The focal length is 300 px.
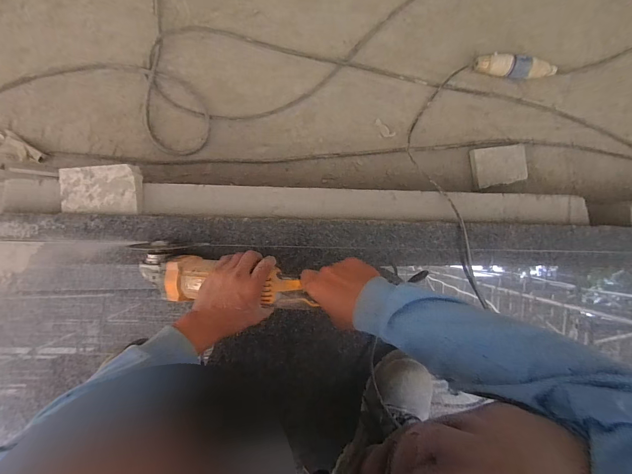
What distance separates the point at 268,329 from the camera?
0.57 m

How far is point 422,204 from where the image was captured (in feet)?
2.04

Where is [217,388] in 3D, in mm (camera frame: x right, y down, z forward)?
(-179, 276, 553)

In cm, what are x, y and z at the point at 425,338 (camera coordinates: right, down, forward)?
(11.4, 10.5, 31.7)

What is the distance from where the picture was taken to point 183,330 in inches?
15.23

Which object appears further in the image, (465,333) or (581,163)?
(581,163)

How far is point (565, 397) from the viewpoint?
0.751 ft

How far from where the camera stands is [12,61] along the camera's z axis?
722mm

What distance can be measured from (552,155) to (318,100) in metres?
0.62

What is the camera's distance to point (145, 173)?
73.2cm

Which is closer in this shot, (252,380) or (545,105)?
(252,380)

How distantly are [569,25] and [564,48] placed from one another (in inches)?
2.36

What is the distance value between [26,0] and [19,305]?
0.73m

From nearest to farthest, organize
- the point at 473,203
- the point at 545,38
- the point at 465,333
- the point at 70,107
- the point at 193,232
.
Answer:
the point at 465,333, the point at 193,232, the point at 473,203, the point at 70,107, the point at 545,38

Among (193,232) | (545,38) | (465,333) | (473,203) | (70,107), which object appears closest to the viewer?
(465,333)

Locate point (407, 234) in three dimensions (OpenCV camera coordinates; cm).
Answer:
(17.6, -0.4, 58.3)

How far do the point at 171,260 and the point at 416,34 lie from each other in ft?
2.65

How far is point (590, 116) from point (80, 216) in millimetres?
1205

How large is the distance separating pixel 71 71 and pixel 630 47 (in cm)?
143.8

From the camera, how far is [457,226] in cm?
58.7

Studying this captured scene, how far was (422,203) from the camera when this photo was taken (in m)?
0.62

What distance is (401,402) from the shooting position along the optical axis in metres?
0.52

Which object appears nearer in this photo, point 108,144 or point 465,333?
point 465,333
